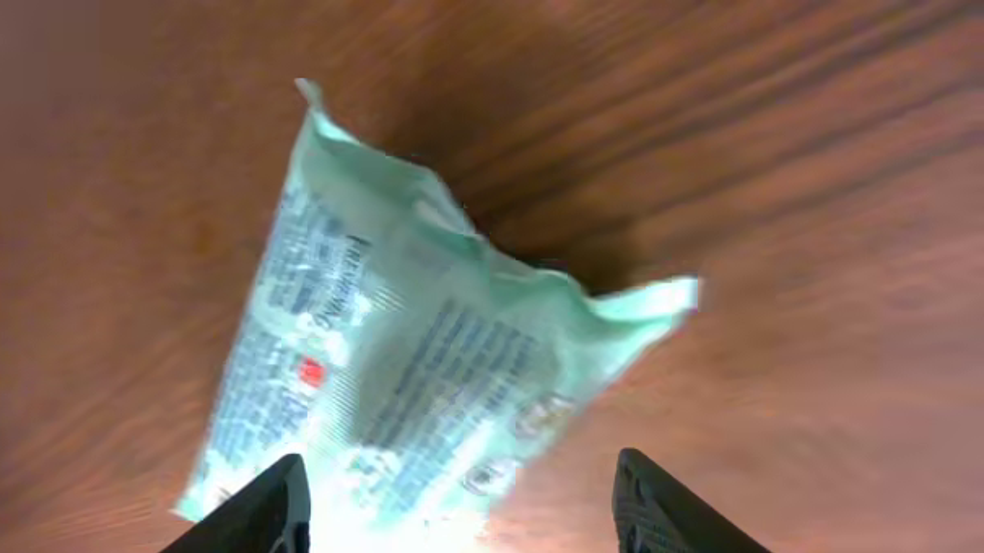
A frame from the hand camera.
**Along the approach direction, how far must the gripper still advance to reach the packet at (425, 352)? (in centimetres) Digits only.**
1.0

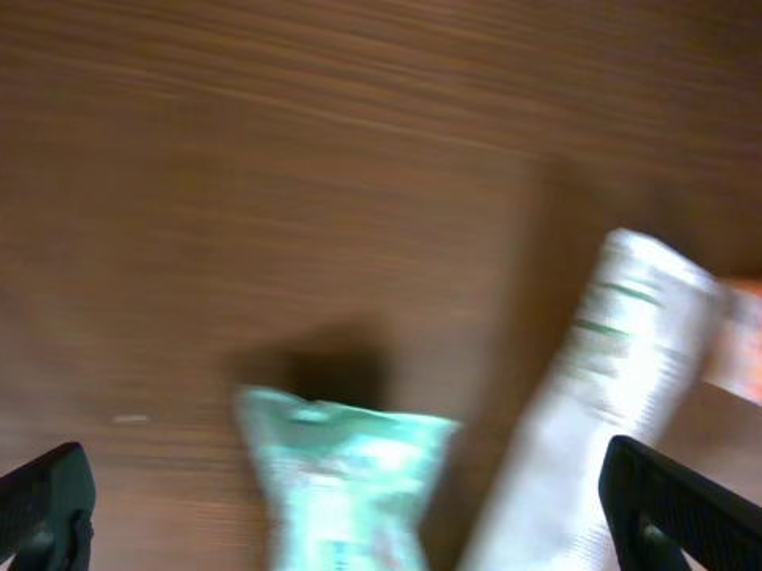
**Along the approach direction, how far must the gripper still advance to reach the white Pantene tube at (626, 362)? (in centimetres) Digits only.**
9.6

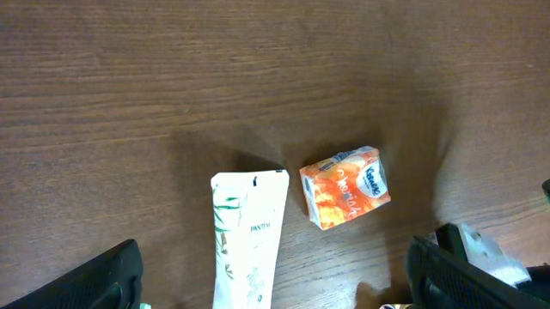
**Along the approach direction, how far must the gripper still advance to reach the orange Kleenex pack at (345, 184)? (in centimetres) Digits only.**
13.0

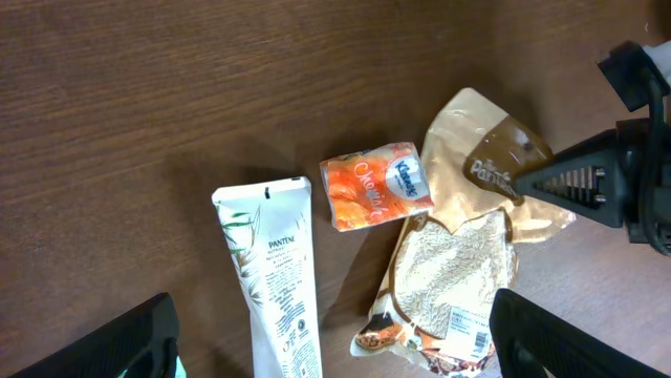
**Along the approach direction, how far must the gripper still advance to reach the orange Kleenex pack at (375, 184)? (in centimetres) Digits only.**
15.3

